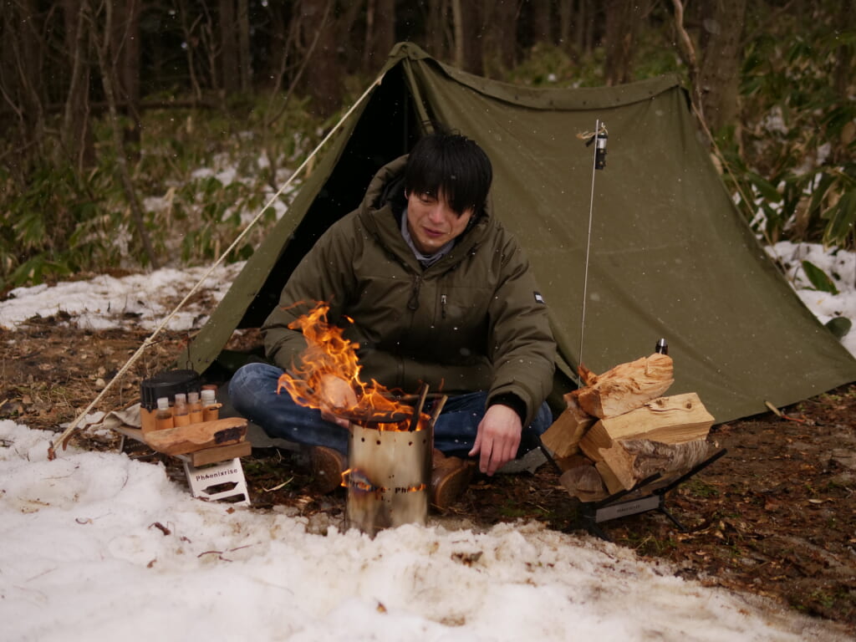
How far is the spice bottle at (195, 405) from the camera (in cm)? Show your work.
Edge pixels: (193, 391), (196, 423)
Physical span ~ 11.5 cm
Span in the image = sqrt((196 - 193)**2 + (423 - 391)**2) = 32 px
Focal length ~ 770 px
Distance = focal length * physical span / span in the image = 770 * 11.5 / 32 = 276.7 cm
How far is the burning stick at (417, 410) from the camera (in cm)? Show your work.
Edge pixels: (426, 383), (411, 431)
Physical span ~ 15.4 cm
Span in the image = sqrt((426 - 411)**2 + (431 - 383)**2) = 50 px
Distance = focal length * physical span / span in the image = 770 * 15.4 / 50 = 237.2 cm
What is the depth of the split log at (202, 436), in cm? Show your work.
Edge pixels: (145, 442), (247, 424)
Physical span ~ 35.8 cm
Span in the image = sqrt((247 - 145)**2 + (442 - 424)**2) = 104 px
Distance = focal length * physical span / span in the image = 770 * 35.8 / 104 = 265.1 cm
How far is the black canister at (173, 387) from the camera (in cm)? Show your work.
Edge pixels: (140, 400), (200, 377)
Physical span ~ 23.2 cm
Span in the image = sqrt((200 - 140)**2 + (400 - 377)**2) = 64 px
Distance = focal length * physical span / span in the image = 770 * 23.2 / 64 = 279.1 cm
